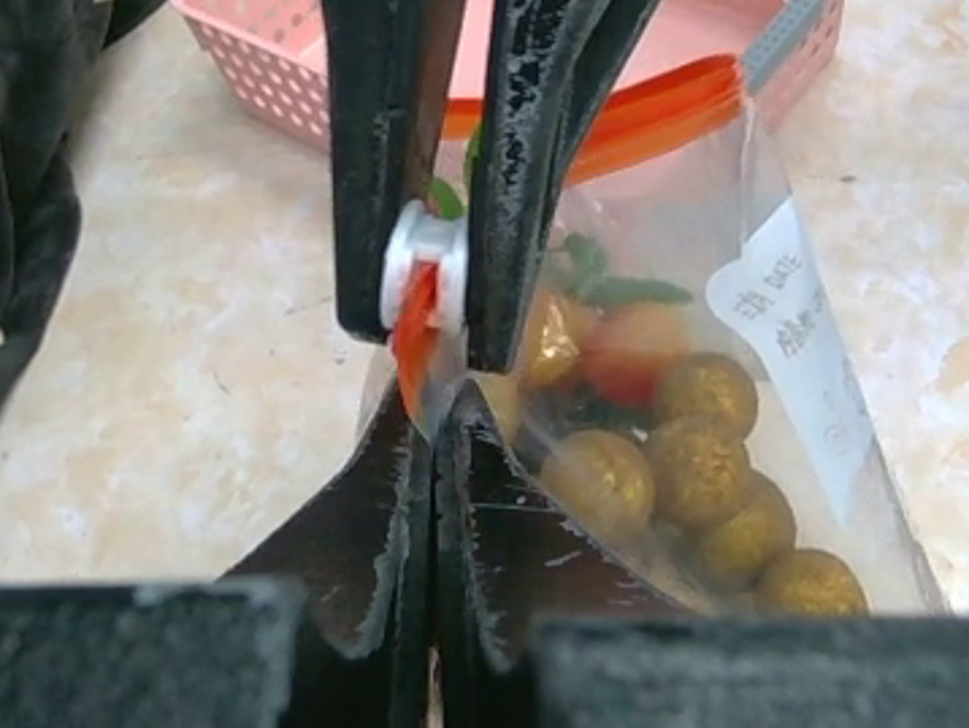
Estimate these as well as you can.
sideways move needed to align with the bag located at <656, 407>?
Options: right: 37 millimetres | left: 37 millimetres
right: 37 millimetres
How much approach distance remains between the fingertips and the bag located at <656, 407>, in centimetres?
1.8 centimetres
